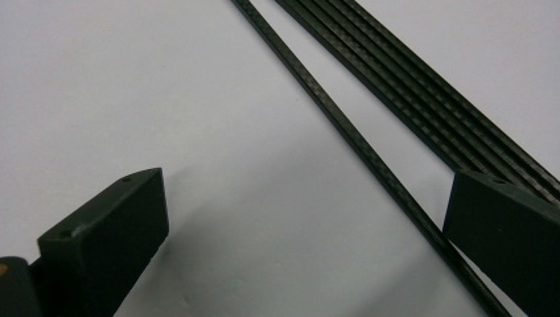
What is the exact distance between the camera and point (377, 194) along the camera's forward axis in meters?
0.107

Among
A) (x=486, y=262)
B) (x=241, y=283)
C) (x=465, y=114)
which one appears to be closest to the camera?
(x=486, y=262)

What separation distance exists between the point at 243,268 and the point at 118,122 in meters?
0.080

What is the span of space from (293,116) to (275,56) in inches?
1.34

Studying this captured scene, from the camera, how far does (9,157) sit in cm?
11.4

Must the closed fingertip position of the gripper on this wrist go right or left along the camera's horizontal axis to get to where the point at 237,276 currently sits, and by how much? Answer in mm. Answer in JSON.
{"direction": "left", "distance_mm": 24}

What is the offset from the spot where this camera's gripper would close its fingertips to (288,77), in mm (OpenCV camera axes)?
(-6, -44, 15)

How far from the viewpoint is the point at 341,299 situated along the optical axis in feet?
0.305

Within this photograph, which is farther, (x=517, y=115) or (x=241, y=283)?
(x=517, y=115)

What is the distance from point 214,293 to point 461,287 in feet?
0.270

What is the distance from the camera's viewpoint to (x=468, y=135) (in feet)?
0.371

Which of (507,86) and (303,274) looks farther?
(507,86)

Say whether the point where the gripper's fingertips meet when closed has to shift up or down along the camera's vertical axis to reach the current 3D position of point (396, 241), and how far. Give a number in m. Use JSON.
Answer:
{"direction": "down", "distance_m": 0.021}

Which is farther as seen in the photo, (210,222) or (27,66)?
(27,66)

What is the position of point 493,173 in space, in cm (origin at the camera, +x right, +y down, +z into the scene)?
(8.2, 0.6, 10.9)

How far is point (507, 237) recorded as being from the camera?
67mm

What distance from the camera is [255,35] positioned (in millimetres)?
139

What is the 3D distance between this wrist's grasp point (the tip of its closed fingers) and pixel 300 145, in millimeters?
13

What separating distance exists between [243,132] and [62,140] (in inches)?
2.93

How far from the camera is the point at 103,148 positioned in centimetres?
11.5

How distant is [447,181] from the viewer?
0.109m

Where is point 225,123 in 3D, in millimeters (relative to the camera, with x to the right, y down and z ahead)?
(-23, -15, 119)

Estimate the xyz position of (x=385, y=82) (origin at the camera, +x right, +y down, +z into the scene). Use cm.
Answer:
(4.5, -3.3, 12.4)

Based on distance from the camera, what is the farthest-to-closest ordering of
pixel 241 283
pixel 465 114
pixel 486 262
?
pixel 465 114 → pixel 241 283 → pixel 486 262

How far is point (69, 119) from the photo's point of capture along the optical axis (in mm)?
120

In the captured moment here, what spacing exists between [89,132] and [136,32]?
57mm

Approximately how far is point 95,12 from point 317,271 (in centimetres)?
16.4
